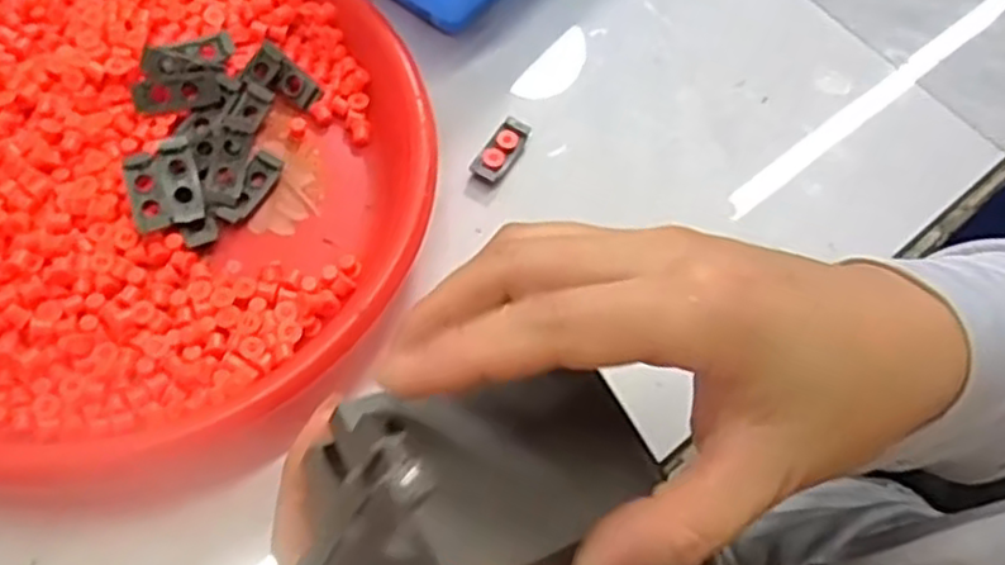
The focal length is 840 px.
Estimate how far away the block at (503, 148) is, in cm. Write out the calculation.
Opposite edges: (523, 123), (478, 184)
True size ~ 3.4 cm
Size in pixels = sqrt((523 - 478)**2 + (184 - 123)**2) = 76 px
Depth = focal length * true size / size in pixels = 840 * 3.4 / 76 = 37.6 cm
